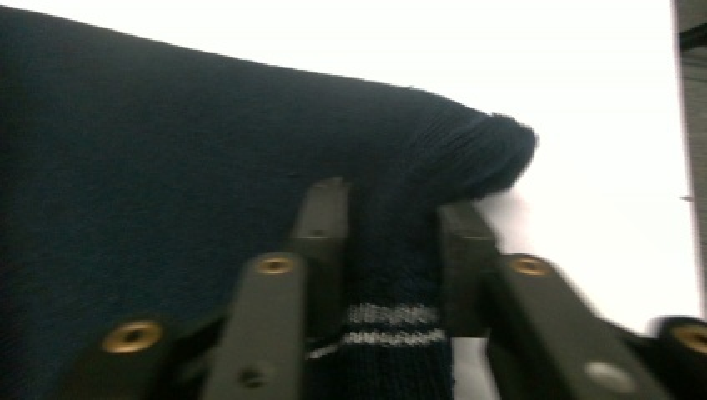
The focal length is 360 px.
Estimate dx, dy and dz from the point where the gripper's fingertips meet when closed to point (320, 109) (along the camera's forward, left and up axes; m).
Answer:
(0.001, 0.019, 0.035)

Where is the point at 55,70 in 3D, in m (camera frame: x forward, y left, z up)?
(0.145, 0.120, 0.052)

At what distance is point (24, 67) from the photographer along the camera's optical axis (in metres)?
0.150

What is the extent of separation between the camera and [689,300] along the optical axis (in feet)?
0.316

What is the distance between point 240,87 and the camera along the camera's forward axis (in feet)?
0.408

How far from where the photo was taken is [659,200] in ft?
0.362

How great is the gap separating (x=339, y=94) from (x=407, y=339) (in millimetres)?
76

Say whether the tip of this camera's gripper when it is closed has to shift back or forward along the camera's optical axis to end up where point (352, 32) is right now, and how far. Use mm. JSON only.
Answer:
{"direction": "forward", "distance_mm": 50}

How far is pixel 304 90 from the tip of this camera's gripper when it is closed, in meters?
0.050

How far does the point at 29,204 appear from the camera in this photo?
0.358 ft

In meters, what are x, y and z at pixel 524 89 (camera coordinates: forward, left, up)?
(0.138, -0.065, 0.042)

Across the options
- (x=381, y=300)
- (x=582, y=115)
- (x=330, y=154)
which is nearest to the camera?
(x=381, y=300)

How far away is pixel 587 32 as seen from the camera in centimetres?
14.9

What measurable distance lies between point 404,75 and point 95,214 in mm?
118

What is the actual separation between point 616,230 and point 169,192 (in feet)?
0.434

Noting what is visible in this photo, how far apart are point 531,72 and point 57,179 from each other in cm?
17.0

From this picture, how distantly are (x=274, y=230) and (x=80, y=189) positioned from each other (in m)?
0.064

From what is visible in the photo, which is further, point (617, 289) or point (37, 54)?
point (37, 54)

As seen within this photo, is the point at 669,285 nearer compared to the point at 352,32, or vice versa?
the point at 669,285

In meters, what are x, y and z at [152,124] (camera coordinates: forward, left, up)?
(0.121, 0.067, 0.025)

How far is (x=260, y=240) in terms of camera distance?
0.314 ft

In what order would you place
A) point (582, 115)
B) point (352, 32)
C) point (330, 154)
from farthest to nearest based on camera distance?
point (352, 32) → point (582, 115) → point (330, 154)

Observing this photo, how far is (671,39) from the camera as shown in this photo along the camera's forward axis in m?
0.143

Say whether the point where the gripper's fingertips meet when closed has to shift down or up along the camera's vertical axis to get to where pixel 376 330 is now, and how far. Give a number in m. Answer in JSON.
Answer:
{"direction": "down", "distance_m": 0.023}

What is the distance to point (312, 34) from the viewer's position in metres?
0.165

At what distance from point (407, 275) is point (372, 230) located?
0.014 m
